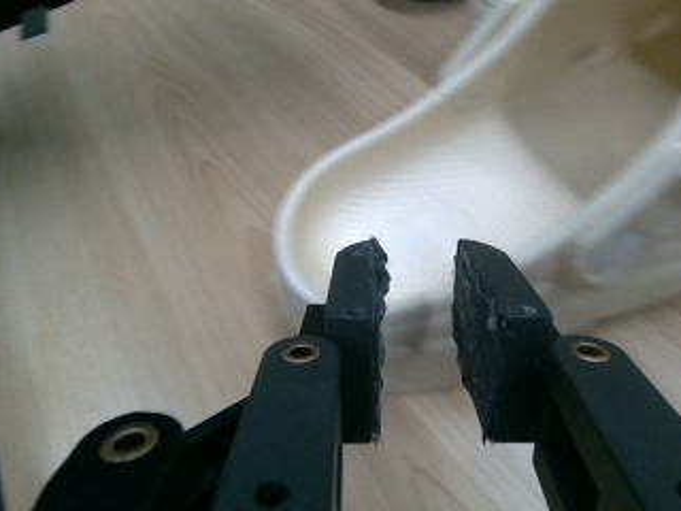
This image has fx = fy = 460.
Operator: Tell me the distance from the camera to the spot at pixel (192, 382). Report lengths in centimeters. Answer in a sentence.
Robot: The z-distance from the camera to the spot at pixel (192, 382) is 18.7 cm.
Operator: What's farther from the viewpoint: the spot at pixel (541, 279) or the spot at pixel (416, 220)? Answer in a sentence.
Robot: Of the spot at pixel (541, 279) and the spot at pixel (416, 220), the more remote from the camera is the spot at pixel (416, 220).
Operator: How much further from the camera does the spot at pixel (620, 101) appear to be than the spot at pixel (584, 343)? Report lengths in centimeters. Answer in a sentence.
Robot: Measured from the camera, the spot at pixel (620, 101) sits behind the spot at pixel (584, 343) by 14.1 cm.
